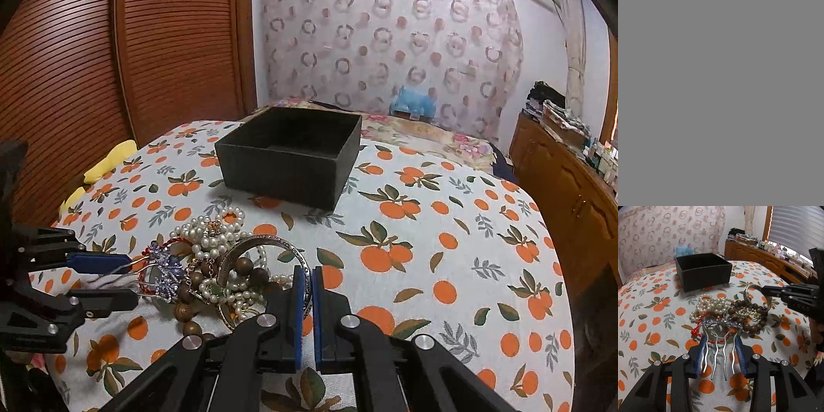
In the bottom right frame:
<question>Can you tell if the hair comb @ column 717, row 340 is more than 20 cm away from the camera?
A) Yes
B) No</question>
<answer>B) No</answer>
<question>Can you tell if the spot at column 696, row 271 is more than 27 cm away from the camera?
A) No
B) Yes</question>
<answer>A) No</answer>
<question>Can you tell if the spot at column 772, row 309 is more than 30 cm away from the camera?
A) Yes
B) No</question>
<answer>B) No</answer>
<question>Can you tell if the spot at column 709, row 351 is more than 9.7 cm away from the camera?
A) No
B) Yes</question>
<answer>B) Yes</answer>
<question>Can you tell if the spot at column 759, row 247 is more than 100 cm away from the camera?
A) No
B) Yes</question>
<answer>B) Yes</answer>
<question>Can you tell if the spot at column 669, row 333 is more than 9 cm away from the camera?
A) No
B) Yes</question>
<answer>B) Yes</answer>
